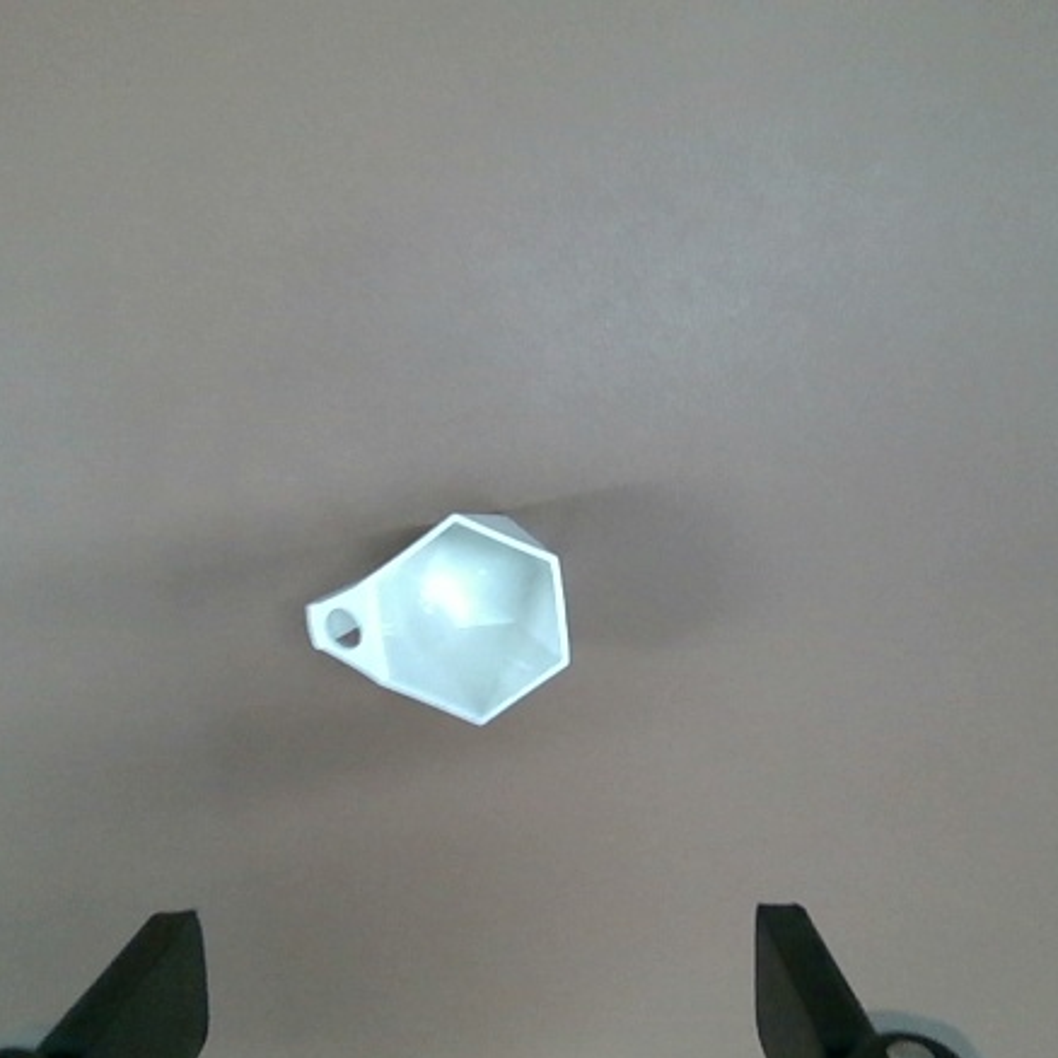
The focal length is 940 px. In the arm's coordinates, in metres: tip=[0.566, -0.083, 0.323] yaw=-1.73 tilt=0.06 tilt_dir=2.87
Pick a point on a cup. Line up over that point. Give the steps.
Cup: pixel (464, 619)
Where the gripper would land: (518, 596)
Offset right in the picture: about -0.028 m
Offset up in the picture: about -0.012 m
Picture right, in the arm's axes = (cos(yaw), sin(yaw)) = (cos(-1.73), sin(-1.73)) = (-0.159, -0.987)
Picture up, in the arm's axes = (-sin(yaw), cos(yaw)) = (0.987, -0.159)
Move = offset right * picture right + offset up * picture up = -0.028 * (-0.159, -0.987) + (-0.012) * (0.987, -0.159) = (-0.007, 0.030) m
New position = tip + move = (0.566, -0.083) + (-0.007, 0.030) = (0.559, -0.053) m
Length of the move = sqrt((-0.007)^2 + 0.030^2) = 0.031 m
Lined up already (within 0.02 m)? 0.031 >= 0.02, so no
